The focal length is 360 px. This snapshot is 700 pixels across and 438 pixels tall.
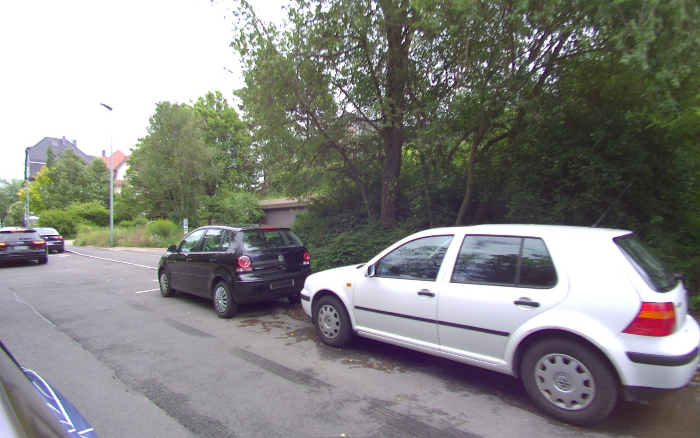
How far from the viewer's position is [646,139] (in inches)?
209

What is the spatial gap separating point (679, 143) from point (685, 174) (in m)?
0.49

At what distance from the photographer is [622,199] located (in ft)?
18.0

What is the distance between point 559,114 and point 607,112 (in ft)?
2.17

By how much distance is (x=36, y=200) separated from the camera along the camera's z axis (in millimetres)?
45449

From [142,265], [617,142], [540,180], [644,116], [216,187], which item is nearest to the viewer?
[644,116]

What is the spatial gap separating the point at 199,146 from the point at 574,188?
2284 cm

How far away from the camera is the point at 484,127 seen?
276 inches

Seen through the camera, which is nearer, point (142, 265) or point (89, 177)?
point (142, 265)

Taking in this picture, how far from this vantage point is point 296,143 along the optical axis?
11.9 meters

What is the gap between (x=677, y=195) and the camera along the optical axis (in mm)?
5707

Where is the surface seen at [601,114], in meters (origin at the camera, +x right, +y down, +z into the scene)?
(3.88, -1.51, 5.50)

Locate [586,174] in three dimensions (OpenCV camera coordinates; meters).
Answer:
(3.96, -0.69, 5.94)

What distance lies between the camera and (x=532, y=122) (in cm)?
615

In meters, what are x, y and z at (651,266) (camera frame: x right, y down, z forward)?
(2.11, 0.33, 2.50)

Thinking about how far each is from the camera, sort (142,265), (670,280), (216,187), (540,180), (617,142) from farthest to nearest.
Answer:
(216,187)
(142,265)
(540,180)
(617,142)
(670,280)

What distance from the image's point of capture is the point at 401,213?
9.02 meters

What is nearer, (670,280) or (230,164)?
(670,280)

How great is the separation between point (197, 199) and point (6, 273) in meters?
13.7

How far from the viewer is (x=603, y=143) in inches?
220

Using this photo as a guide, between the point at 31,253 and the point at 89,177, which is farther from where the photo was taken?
the point at 89,177

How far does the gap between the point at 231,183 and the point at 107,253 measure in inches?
420

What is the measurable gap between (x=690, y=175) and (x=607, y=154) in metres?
1.67
